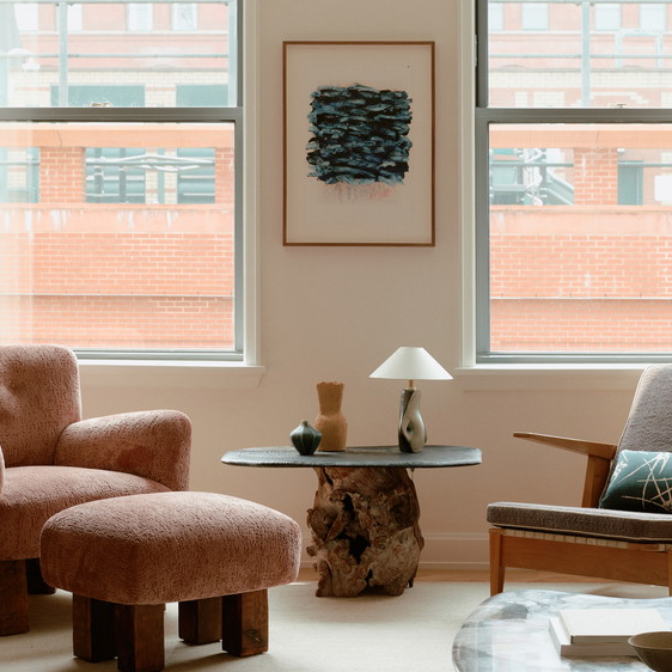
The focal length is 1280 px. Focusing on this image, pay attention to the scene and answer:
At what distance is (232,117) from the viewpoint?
17.4ft

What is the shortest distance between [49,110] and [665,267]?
263cm

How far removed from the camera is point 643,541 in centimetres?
386

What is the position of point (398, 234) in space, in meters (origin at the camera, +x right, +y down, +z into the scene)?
(0.25, -0.41, 5.12)

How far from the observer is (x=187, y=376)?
521cm

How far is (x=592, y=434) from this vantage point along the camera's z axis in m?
5.06

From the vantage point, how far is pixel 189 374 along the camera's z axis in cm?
521

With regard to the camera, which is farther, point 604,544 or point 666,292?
point 666,292

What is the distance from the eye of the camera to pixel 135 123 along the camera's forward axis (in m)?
5.40

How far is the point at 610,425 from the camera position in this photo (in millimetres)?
5055

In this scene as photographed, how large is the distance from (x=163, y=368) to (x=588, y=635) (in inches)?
112

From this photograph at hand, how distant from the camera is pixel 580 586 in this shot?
4.77 metres

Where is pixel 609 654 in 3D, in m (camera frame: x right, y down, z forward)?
(0.58, 0.68, 2.70)

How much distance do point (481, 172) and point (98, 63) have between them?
166 cm

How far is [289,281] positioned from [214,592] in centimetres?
175

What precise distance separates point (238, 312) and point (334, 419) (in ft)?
2.89

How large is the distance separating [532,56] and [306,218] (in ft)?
3.77

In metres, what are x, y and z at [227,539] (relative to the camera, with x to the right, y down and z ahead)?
(-0.30, 0.58, 3.73)

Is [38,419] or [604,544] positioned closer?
[604,544]

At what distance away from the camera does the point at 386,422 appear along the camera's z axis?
16.8ft
